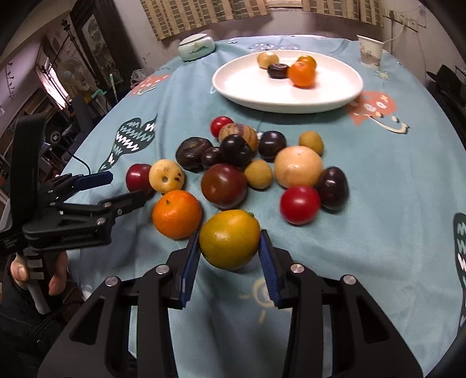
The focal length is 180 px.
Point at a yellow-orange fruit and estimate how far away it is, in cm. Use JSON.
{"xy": [229, 239], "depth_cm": 10.1}
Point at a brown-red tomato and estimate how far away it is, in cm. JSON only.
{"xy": [224, 186], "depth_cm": 14.2}
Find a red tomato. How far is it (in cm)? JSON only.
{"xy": [300, 205], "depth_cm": 12.4}
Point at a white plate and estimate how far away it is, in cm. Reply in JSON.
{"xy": [247, 84], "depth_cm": 28.0}
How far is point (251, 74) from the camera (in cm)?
30.3
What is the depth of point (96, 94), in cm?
121.8
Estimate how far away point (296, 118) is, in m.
0.207
